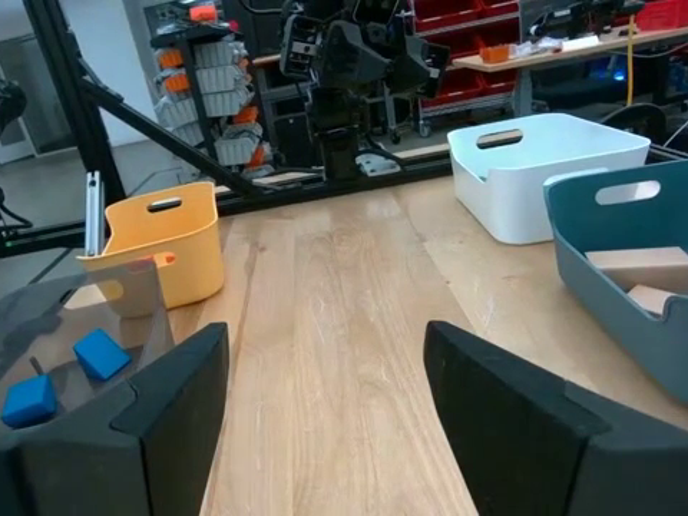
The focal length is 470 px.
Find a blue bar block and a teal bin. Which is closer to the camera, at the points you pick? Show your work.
Blue bar block: pixel (103, 359), depth ≈ 37.7 cm
Teal bin: pixel (681, 343), depth ≈ 23.0 cm
Comparison: 23.0 < 37.7
Answer: teal bin
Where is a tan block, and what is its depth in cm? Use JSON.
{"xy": [658, 267], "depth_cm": 31.0}
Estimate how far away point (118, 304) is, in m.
0.406
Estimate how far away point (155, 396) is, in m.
0.068
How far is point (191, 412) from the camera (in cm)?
7.6
